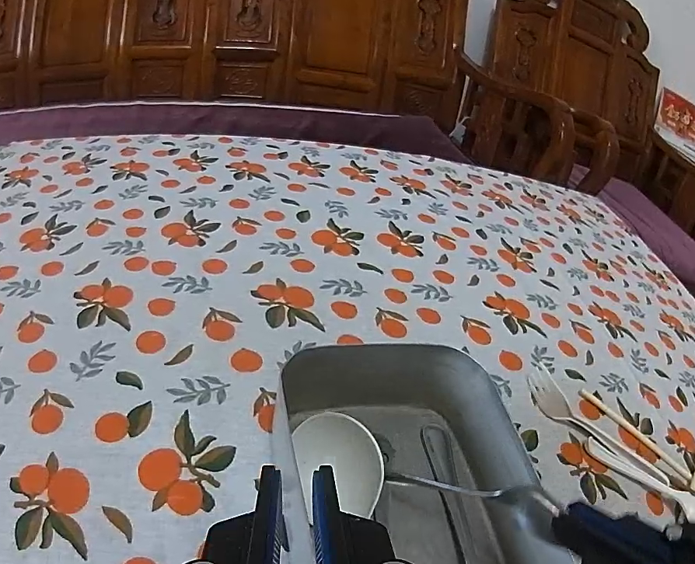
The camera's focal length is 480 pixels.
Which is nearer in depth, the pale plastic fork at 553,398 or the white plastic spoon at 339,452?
That's the white plastic spoon.
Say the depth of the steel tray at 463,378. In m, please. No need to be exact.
Maybe 0.28 m.
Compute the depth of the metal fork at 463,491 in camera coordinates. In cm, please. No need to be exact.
About 26 cm.
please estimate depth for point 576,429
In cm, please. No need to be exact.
Looks like 32 cm.
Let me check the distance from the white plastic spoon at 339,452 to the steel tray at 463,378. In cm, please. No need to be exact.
It comes to 9 cm.
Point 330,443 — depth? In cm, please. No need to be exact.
Looks like 25 cm.
